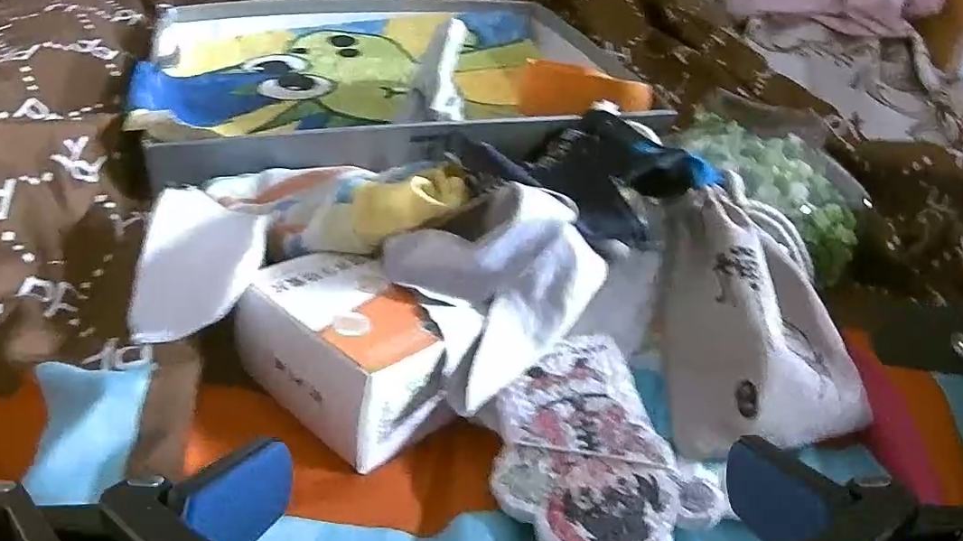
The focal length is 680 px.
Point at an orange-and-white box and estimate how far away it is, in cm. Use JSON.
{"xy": [339, 359], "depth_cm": 21.6}
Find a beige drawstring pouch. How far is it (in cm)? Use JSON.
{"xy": [756, 326], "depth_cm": 25.5}
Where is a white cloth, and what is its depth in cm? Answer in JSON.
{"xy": [511, 278], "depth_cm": 25.8}
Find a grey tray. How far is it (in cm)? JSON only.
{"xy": [285, 149], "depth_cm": 36.2}
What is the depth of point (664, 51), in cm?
61.0
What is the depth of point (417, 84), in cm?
41.8
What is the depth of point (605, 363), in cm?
25.6
